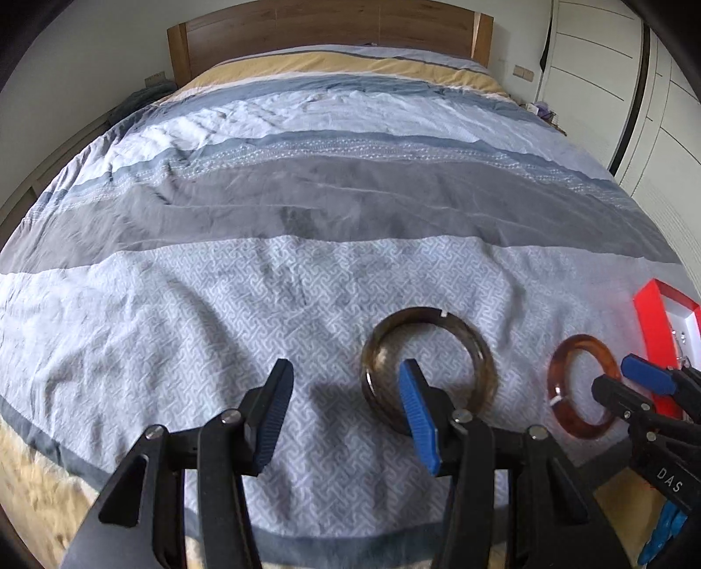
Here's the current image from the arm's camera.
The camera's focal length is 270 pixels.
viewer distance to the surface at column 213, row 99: 0.605 m
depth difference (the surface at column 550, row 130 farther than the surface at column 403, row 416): 0.426 m
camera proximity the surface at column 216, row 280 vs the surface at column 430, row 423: the surface at column 430, row 423
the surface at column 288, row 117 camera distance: 0.402 m
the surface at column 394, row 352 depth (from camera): 0.145 m
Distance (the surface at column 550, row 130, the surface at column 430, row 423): 0.969 m
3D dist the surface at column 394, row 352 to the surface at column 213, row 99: 0.913 m
